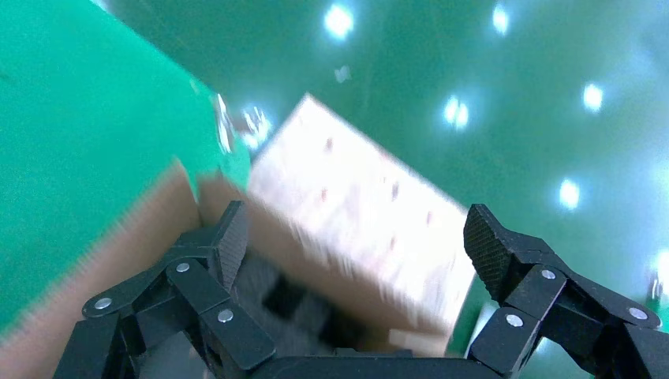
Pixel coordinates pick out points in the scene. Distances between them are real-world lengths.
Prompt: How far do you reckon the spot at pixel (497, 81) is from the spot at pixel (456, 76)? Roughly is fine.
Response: Roughly 82 millimetres in a straight line.

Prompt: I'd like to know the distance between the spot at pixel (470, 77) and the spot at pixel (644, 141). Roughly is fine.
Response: 345 millimetres or so.

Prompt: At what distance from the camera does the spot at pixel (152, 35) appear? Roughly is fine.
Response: I'd estimate 501 millimetres.

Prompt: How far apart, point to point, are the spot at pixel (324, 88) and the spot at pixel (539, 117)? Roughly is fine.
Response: My estimate is 388 millimetres.

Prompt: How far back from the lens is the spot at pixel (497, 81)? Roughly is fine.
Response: About 630 millimetres from the camera.

